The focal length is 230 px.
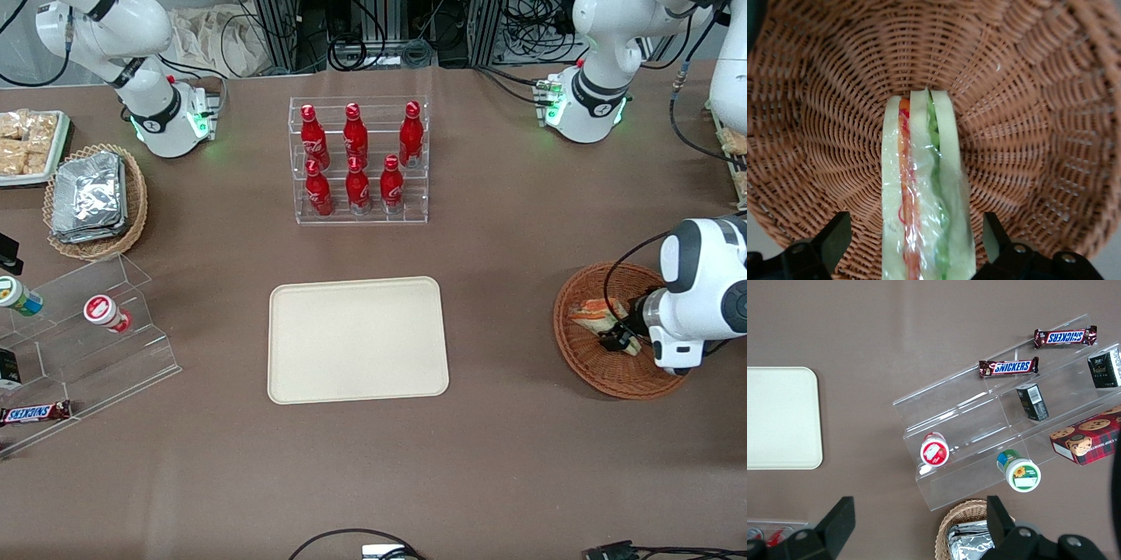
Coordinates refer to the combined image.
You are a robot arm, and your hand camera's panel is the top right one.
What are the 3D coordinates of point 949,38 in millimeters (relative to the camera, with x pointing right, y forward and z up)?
(10, 157, 73)

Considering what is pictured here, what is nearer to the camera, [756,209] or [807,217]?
[756,209]

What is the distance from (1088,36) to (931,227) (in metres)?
0.129

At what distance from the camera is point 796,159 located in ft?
0.684

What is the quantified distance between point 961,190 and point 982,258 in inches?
4.33

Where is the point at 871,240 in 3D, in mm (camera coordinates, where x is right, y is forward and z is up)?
(-65, 228, -98)

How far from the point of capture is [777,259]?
104 millimetres

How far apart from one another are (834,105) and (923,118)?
8.9 centimetres

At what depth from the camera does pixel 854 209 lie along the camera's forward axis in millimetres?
226

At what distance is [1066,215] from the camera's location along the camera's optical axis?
0.544ft

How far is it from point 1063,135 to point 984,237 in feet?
0.304

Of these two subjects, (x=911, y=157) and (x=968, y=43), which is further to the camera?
(x=968, y=43)

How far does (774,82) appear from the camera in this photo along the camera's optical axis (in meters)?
0.172

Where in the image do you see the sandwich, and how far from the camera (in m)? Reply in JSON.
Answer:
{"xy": [922, 192], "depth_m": 0.128}

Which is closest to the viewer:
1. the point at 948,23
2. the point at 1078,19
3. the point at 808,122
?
the point at 1078,19

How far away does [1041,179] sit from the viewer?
18.6 cm

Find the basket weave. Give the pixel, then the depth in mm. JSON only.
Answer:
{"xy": [1022, 116], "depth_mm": 170}

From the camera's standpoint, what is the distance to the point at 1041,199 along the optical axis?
0.609 feet

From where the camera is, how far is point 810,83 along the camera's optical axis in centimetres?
18.3
